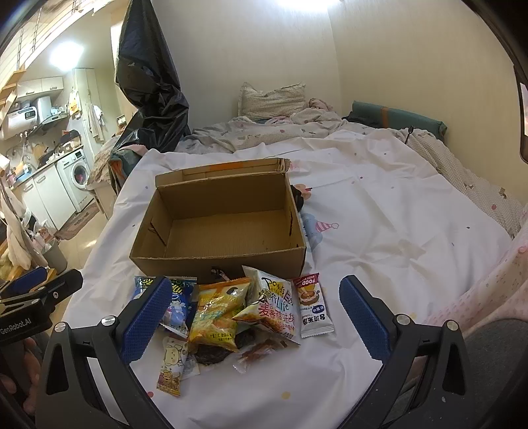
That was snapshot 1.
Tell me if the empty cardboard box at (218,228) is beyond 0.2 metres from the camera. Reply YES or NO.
YES
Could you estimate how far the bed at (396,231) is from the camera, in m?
~0.332 metres
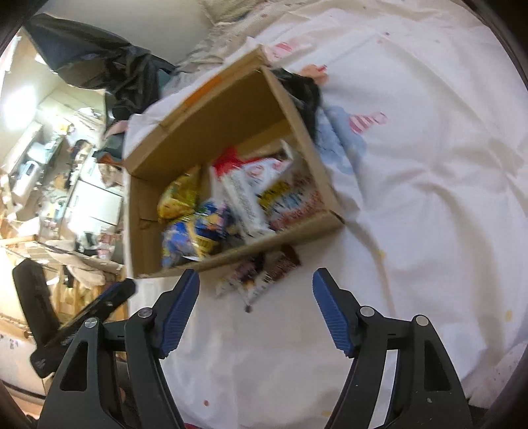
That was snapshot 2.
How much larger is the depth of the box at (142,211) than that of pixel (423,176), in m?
~0.152 metres
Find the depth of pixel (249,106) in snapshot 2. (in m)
~0.235 metres
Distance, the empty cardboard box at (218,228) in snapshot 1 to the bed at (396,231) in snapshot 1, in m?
~0.377 metres
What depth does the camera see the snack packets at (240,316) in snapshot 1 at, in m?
~0.215 metres
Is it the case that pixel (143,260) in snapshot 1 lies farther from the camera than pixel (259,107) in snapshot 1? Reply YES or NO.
NO
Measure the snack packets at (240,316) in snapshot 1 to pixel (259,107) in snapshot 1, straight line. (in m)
~1.643 metres
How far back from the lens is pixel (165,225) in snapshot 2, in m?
~0.309 metres
